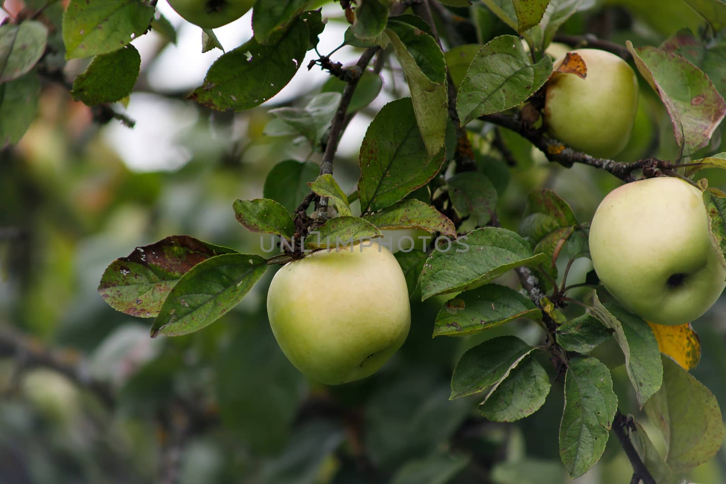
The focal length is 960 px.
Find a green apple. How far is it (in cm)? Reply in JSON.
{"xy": [340, 312], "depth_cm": 47.5}
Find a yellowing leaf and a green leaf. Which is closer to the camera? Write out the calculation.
Yellowing leaf: pixel (679, 343), depth ≈ 54.2 cm
Green leaf: pixel (153, 273), depth ≈ 48.5 cm
Compare the depths: 48.5 < 54.2
Closer: green leaf
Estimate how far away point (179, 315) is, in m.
0.460
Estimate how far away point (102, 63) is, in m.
0.513
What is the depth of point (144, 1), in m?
0.494
